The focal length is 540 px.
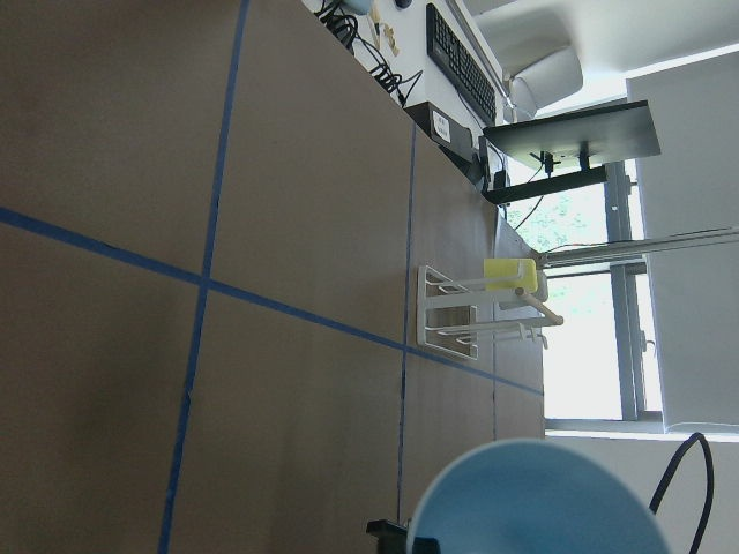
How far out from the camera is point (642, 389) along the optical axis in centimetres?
257.9

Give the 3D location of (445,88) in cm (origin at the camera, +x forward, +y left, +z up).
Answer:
(135.0, -18.9, 48.2)

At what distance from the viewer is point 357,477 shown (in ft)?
2.230

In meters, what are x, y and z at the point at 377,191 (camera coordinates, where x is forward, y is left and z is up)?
(0.799, -0.010, 0.133)

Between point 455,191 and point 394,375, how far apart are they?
1.461 ft

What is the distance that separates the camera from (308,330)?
626mm

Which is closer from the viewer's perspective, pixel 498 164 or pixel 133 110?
pixel 133 110

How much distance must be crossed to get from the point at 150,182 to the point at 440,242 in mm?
607

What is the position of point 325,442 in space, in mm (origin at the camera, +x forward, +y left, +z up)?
(632, 53, -191)

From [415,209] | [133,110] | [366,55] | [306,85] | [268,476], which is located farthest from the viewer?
[366,55]

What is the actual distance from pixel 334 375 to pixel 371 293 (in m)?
0.143

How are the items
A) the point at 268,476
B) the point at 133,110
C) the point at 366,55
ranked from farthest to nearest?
the point at 366,55, the point at 268,476, the point at 133,110

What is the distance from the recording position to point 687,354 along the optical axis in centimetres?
233.7

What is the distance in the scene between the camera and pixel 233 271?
53.5 cm

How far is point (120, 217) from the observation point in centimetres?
43.5

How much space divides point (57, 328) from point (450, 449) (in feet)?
2.290

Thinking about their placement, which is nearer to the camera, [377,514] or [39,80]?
[39,80]

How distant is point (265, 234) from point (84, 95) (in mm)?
216

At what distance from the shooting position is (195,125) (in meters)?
0.513

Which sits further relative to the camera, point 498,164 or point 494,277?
point 498,164

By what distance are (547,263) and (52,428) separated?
1.387 meters

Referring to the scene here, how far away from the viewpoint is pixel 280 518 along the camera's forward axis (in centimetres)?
55.3

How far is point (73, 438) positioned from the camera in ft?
1.262
